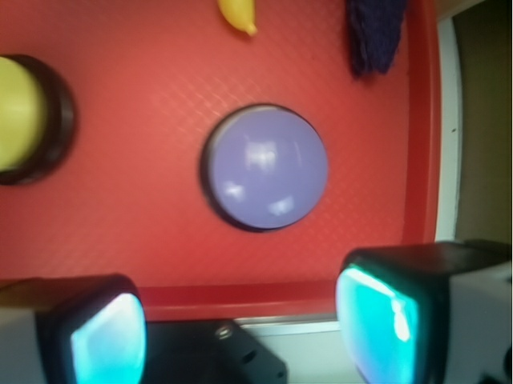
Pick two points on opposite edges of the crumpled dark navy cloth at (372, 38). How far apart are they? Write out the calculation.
True span ≈ 3.6 cm
Edges: (349, 38), (400, 38)
Apparent span = 400 - 349 = 51 px
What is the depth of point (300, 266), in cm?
20.1
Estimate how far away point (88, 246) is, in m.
0.18
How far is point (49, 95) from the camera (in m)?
0.15
